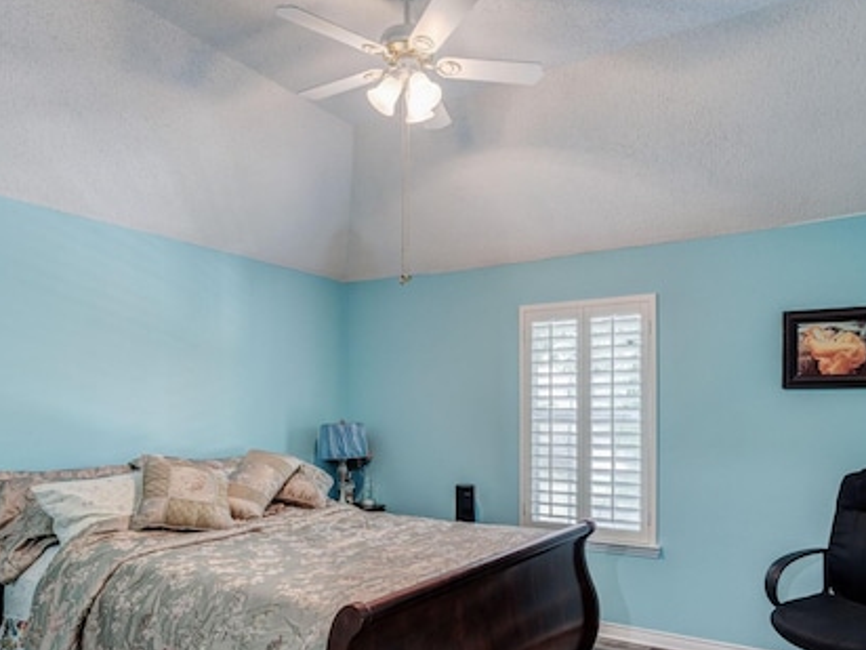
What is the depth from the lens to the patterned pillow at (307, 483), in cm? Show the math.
Edges: (281, 488), (329, 501)
Physical size across the view ≈ 29.7 cm
Size in pixels = √((329 − 281)² + (501 − 488)²) = 50 px
Focal length ≈ 640 px
Distance = focal length × physical size ÷ size in pixels = 640 × 29.7 ÷ 50 = 380.2 cm
